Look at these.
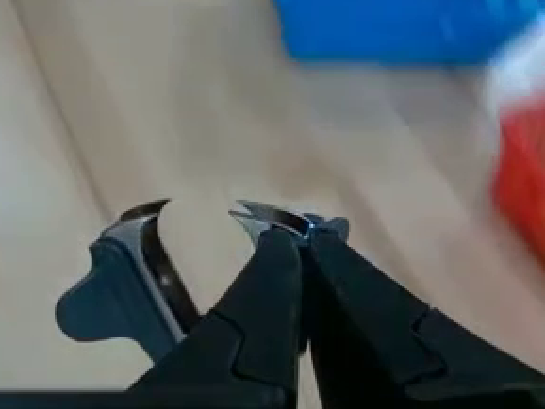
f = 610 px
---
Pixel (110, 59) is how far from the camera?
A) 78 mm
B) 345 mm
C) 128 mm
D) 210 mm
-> B)
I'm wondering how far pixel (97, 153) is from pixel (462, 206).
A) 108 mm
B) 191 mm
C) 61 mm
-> B)
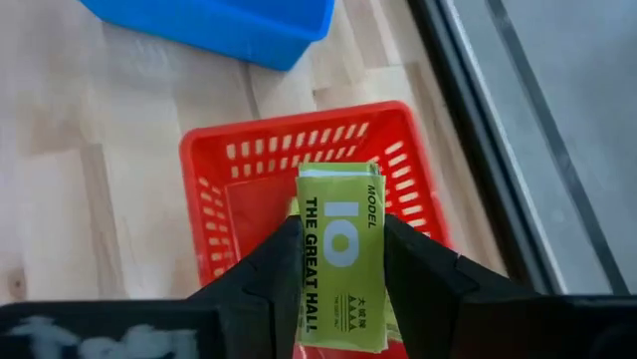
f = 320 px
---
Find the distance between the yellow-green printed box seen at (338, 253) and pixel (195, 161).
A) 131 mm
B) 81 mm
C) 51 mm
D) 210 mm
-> B)
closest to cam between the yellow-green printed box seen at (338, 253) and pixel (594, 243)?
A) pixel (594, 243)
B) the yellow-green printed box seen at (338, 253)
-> B)
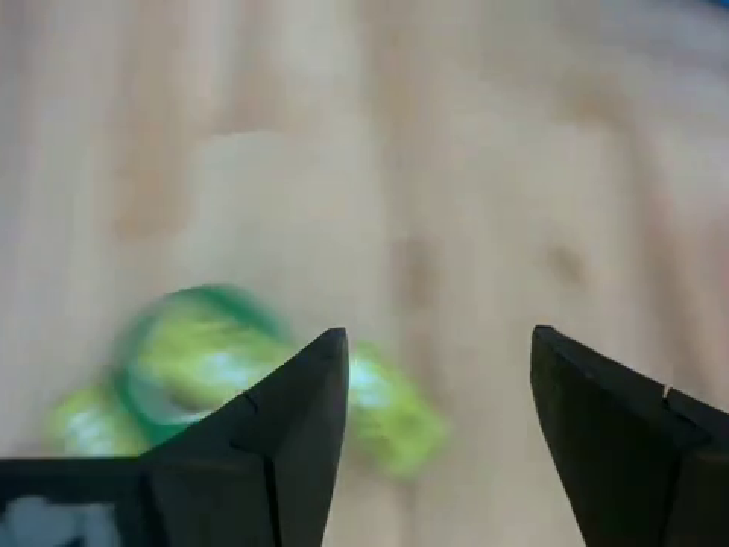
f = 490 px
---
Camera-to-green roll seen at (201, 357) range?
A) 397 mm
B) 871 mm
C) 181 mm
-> C)
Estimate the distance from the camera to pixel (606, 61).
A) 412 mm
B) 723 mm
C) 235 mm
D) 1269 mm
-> C)
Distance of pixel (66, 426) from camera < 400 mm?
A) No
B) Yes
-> B)
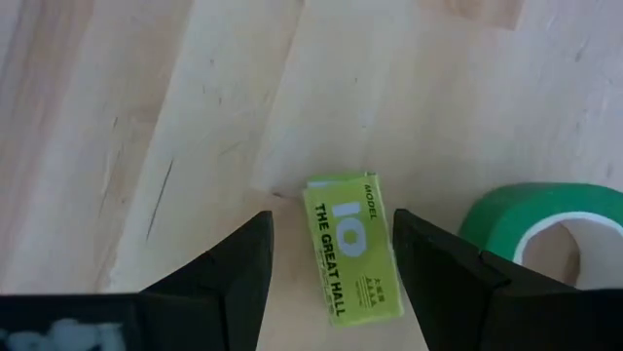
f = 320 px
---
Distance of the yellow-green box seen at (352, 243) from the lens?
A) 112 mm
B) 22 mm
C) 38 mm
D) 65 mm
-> A)
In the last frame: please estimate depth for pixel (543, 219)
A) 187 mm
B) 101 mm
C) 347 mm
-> B)
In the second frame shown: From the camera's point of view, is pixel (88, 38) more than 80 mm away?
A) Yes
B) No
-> A)
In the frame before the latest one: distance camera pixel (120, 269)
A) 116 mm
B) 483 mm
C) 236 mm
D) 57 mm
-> C)
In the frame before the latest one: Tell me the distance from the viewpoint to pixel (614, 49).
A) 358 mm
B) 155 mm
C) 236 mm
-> C)
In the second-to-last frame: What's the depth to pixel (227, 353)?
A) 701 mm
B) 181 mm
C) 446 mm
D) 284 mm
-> B)
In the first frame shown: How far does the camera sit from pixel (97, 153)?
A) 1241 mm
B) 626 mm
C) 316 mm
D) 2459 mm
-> C)
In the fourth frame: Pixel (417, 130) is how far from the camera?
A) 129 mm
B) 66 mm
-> A)
